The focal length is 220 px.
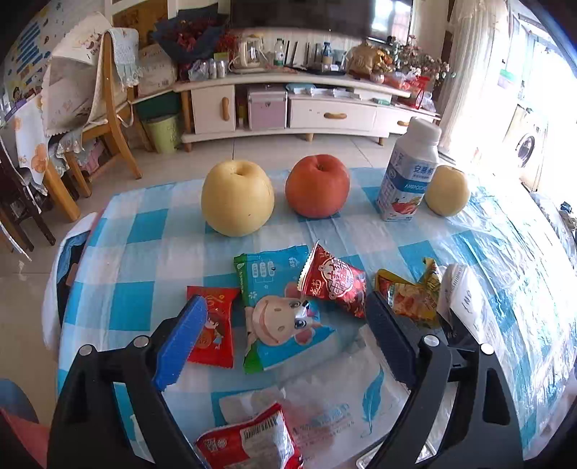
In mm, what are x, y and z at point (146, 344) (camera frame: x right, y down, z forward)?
(-52, 41, 64)

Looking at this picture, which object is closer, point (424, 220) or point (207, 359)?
point (207, 359)

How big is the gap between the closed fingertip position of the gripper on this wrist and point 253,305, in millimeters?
52

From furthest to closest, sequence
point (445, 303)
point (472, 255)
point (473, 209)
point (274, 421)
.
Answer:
point (473, 209) > point (472, 255) > point (445, 303) > point (274, 421)

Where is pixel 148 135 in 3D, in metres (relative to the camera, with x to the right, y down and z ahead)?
(-0.928, -0.678, 1.176)

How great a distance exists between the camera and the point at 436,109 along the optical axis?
125.5 centimetres

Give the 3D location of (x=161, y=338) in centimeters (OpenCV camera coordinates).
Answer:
(-4.8, 4.0, 7.0)

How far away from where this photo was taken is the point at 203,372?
0.151 metres

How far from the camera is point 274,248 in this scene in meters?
0.239

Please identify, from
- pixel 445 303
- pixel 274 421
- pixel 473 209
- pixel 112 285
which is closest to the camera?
pixel 274 421

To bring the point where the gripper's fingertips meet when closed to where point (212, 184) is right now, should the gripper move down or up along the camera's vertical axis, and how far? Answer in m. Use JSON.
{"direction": "up", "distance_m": 0.084}

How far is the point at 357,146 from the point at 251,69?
2.774ft

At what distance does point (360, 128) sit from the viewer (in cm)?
126.9

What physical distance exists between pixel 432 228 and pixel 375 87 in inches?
49.55

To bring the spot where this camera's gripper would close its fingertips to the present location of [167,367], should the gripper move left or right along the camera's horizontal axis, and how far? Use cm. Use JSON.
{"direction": "left", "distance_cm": 4.2}

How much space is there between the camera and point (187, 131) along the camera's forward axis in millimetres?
1148

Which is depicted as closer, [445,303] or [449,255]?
[445,303]

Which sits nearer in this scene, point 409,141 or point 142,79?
point 409,141

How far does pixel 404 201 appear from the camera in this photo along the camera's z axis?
0.802 feet

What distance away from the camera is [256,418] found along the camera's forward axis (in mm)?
114

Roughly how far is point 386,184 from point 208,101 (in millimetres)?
1157

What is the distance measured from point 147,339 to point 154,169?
137.1 centimetres

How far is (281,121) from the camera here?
1.154m

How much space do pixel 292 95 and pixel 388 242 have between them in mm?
1150

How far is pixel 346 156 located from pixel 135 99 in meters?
1.394

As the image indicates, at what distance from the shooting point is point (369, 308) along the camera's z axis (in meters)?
0.101

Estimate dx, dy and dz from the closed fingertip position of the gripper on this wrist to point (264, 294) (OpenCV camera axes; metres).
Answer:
(-0.017, 0.014, 0.048)
